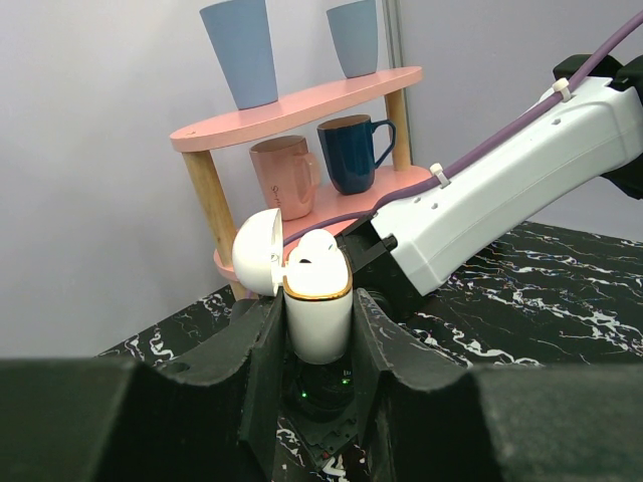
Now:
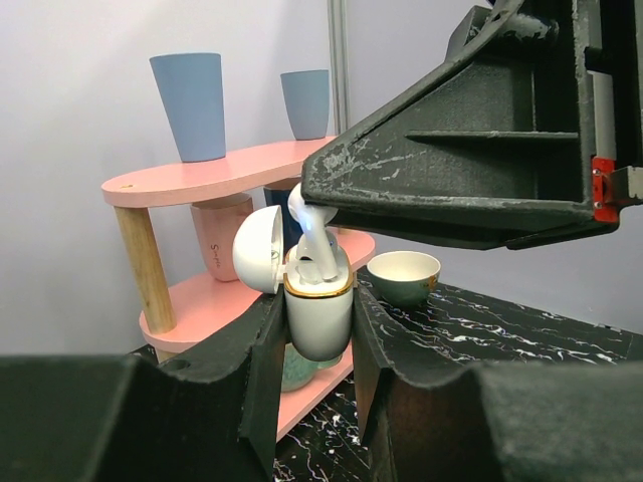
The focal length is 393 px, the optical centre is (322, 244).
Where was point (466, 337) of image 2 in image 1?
[532, 268]
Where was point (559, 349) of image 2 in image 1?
[637, 277]
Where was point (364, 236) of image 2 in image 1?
[420, 170]
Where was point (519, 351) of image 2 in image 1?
[591, 280]
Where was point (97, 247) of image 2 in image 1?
[174, 199]
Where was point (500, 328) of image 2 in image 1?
[571, 258]
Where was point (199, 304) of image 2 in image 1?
hidden
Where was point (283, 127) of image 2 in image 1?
[334, 66]
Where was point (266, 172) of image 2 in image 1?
[313, 108]
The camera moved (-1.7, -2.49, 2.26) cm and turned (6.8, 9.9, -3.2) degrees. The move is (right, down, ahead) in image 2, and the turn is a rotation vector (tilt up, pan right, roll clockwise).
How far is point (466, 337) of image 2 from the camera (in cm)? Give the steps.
Match in image 1: (532, 268)
Lens distortion: small
Without the rotation = (532, 268) rotated by (-6.8, -9.9, 3.2) degrees = (451, 321)
Shift in y = 321 − 337 = -16 px
Pixels from centre = 321 − 244 = 77 px
Depth = (focal length × move down − pixels from centre × move ahead) ÷ shift = (393 × (-2.49) − 77 × 2.26) ÷ (-16) = (-978.57 − 174.02) ÷ (-16) = -1152.59 ÷ (-16) = 72.0 cm
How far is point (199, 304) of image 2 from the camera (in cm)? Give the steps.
Match in image 1: hidden, so can't triangulate
Depth ≈ 49.5 cm
